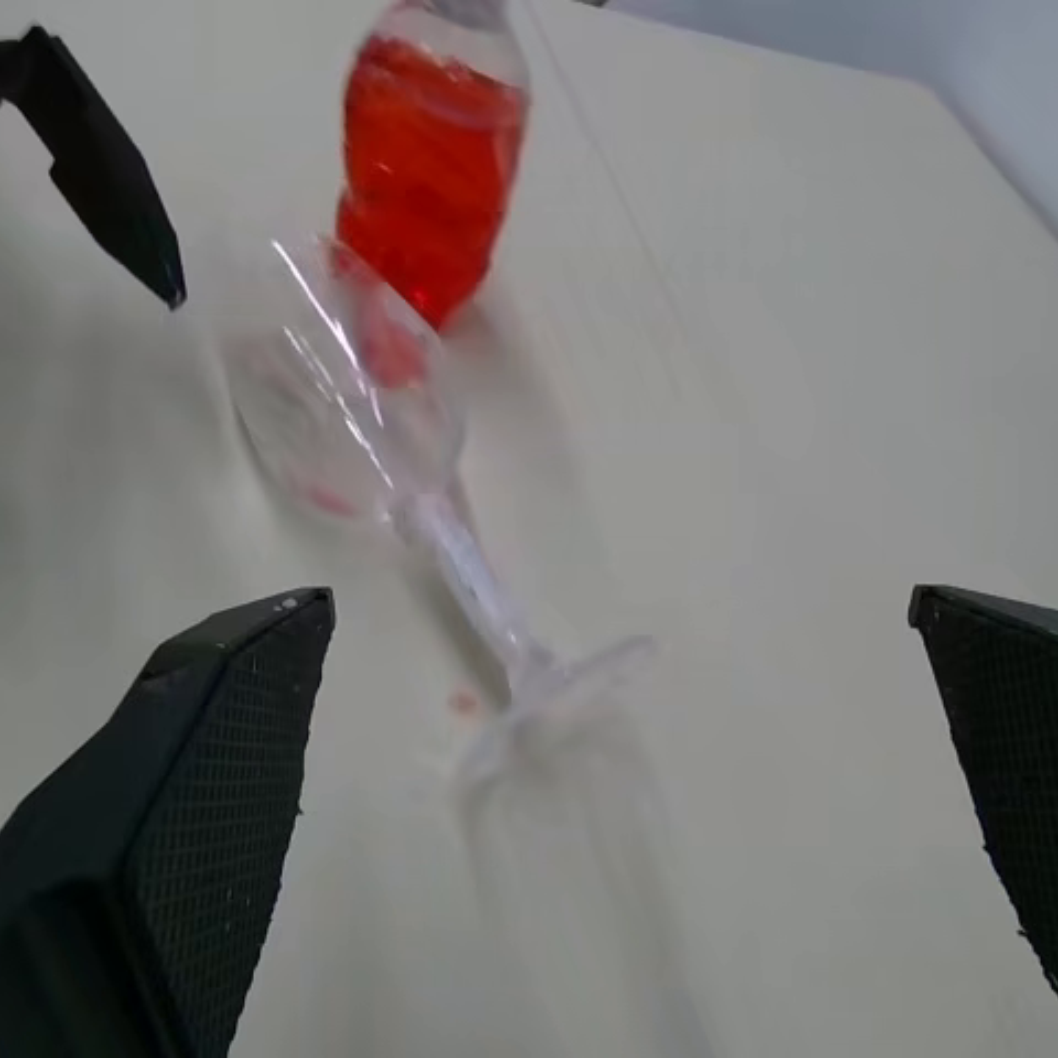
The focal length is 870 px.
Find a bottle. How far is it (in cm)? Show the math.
Location: (437, 89)
Endpoints: (345, 156), (517, 167)
Size in the image = √((517 − 345)² + (167 − 156)²) = 172 px
Real size ≈ 6.1 cm
Depth = focal length × real size ÷ size in the image = 870 × 6.1 ÷ 172 = 30.9 cm
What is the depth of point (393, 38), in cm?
28.2
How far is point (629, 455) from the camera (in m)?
0.372
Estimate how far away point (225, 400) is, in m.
0.311
